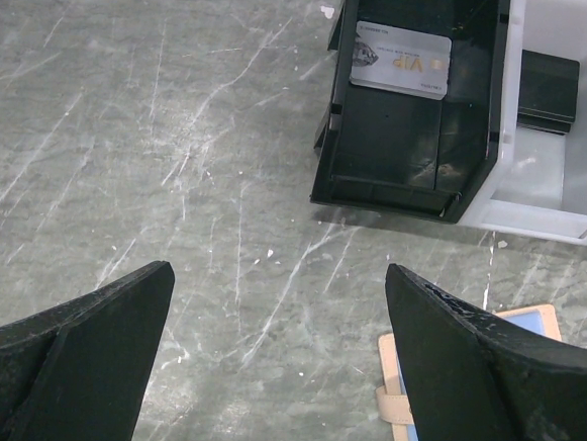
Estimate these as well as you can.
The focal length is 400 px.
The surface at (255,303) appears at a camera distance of 325 mm.
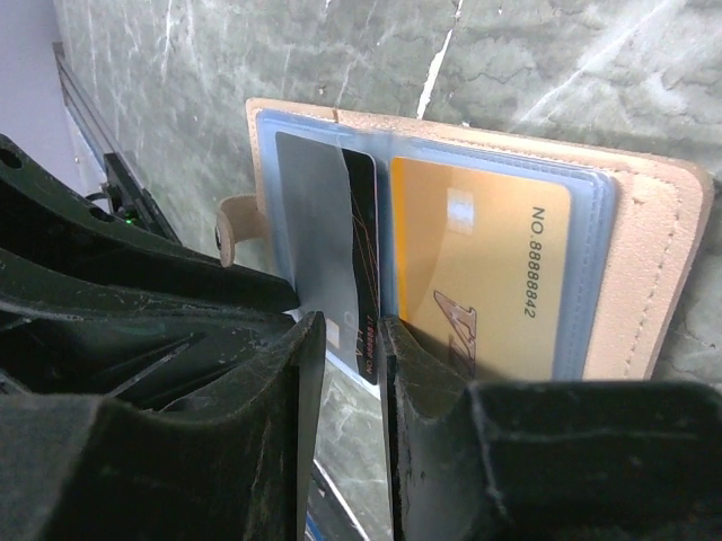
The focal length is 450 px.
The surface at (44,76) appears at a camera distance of 513 mm.
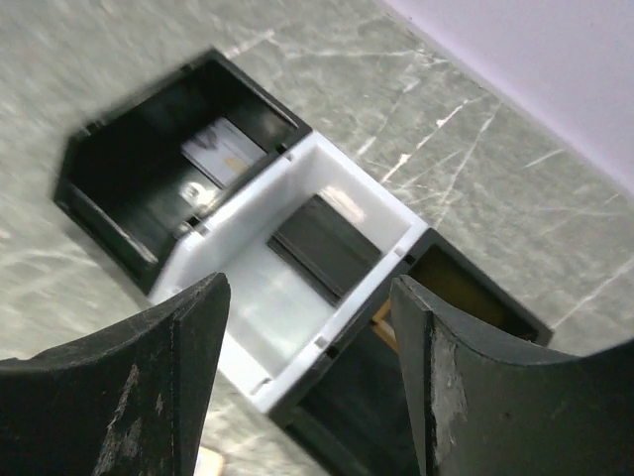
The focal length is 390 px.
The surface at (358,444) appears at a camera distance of 303 mm.
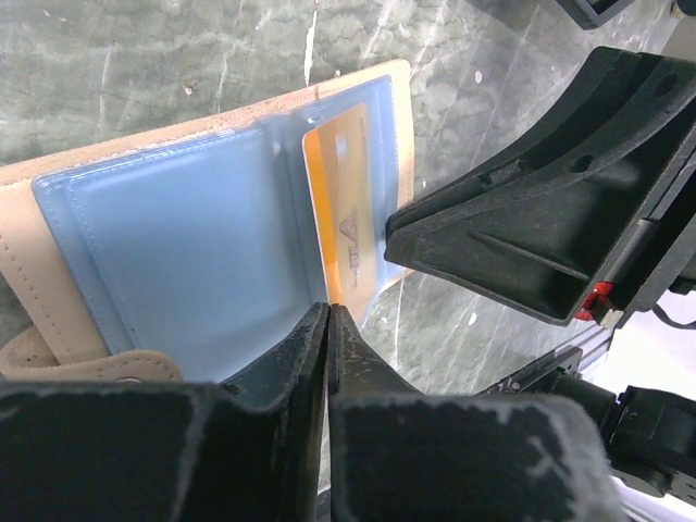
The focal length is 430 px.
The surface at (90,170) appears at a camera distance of 108 mm.
